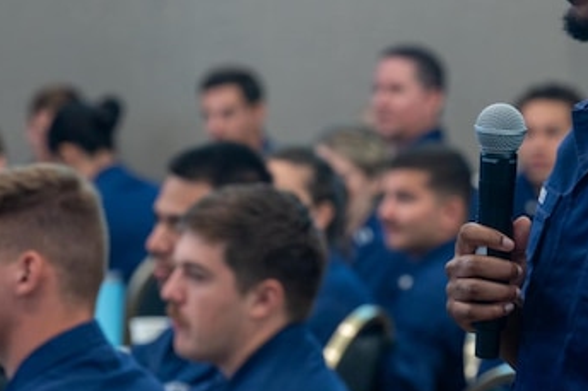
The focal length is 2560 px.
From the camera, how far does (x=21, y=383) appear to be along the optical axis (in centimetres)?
429

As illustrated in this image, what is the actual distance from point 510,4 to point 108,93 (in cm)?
229

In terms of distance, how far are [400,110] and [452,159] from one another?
121 inches

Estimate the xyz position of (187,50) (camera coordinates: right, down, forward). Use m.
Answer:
(-0.57, -0.78, 13.78)

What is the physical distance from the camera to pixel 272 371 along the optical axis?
5.04m

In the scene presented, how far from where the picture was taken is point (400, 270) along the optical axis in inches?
358

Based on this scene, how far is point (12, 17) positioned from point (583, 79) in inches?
127

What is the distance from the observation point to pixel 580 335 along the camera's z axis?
2514 mm

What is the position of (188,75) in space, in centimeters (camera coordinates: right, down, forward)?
(-56, -64, 1378)

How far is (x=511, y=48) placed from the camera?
13.1m

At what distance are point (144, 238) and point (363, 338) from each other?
4.07 meters

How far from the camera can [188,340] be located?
516cm

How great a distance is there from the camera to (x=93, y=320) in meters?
4.41

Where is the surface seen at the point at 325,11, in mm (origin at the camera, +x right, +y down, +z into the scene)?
(167, -977, 13557)

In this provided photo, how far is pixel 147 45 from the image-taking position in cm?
1383

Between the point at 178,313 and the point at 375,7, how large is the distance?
827cm

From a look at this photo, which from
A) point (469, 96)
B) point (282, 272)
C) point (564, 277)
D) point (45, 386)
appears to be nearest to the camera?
point (564, 277)

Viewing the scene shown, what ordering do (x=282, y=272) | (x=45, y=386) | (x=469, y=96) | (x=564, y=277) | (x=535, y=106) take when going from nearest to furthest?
(x=564, y=277)
(x=45, y=386)
(x=282, y=272)
(x=535, y=106)
(x=469, y=96)

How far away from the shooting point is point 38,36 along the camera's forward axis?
14.0 meters

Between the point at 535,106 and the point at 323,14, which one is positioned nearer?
the point at 535,106

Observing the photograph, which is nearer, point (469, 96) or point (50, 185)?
point (50, 185)

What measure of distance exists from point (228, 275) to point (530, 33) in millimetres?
8004

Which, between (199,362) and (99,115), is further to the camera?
(99,115)
